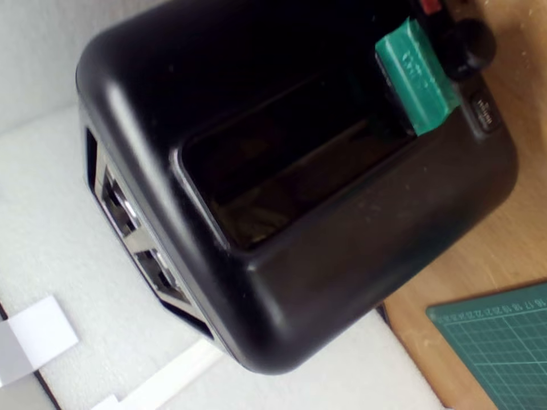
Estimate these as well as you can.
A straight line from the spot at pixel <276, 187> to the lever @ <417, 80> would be 3.7 in long.
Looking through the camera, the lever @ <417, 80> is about 9.1 in away.
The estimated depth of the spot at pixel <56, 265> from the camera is 20.7 in.
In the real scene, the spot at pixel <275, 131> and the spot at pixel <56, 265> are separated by 16.9 in, point to point.
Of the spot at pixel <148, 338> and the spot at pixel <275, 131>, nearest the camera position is the spot at pixel <275, 131>.
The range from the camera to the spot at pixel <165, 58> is 8.1 in.
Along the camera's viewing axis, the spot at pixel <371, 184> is 9.2 in out.
